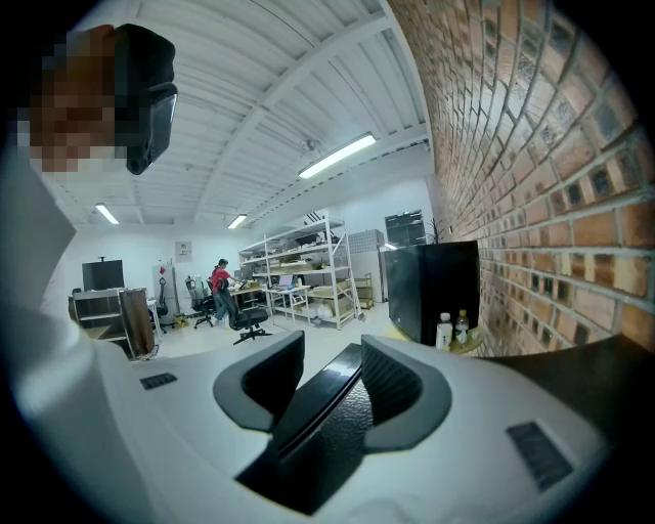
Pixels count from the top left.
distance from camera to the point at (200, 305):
10.0 feet
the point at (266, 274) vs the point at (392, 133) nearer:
the point at (392, 133)
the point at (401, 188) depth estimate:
10.8 feet
